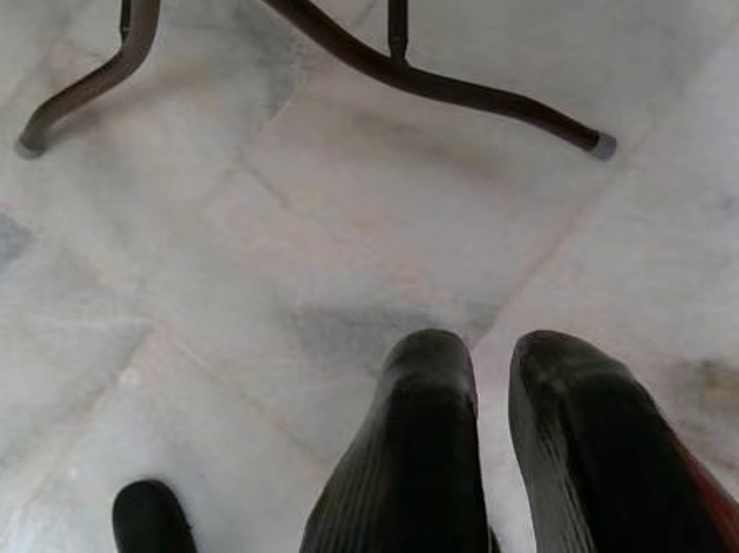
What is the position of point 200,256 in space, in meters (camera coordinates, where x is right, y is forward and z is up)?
(-0.181, 0.723, 0.020)

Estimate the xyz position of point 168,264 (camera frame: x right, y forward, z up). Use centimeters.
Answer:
(-21.6, 72.6, 1.1)

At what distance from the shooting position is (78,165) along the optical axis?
2.532 feet

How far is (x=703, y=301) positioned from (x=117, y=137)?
658 millimetres

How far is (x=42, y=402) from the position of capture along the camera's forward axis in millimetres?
709

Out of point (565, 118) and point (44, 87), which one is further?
point (44, 87)

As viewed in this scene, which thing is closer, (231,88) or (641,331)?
(641,331)

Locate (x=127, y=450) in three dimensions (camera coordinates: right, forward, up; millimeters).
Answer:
(-249, 684, -180)

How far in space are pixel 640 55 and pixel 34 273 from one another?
0.705 metres

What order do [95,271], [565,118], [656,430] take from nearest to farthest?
1. [656,430]
2. [565,118]
3. [95,271]

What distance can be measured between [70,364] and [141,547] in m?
0.211

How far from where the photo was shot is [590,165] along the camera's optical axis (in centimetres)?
69.9

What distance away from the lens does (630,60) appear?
2.372ft

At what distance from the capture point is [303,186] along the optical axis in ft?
2.387

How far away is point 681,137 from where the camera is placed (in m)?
0.696

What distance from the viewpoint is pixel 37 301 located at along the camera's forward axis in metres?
0.738

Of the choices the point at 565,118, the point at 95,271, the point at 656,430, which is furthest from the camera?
the point at 95,271

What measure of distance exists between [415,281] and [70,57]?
0.499 m

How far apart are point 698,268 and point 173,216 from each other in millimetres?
554

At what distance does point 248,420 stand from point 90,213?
0.297 m

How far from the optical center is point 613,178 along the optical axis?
693 millimetres

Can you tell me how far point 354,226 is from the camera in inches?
27.97

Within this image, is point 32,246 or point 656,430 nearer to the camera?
point 656,430
